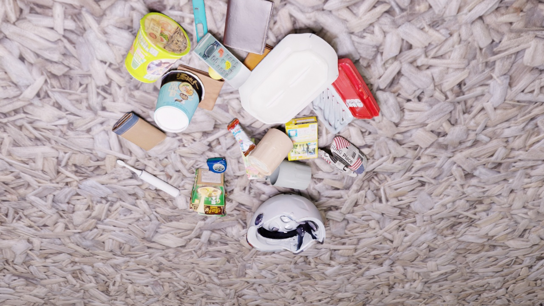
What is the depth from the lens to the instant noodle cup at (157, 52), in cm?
84.0
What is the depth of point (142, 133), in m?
1.028
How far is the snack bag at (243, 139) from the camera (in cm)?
104.5
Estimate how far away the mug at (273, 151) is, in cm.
107.5
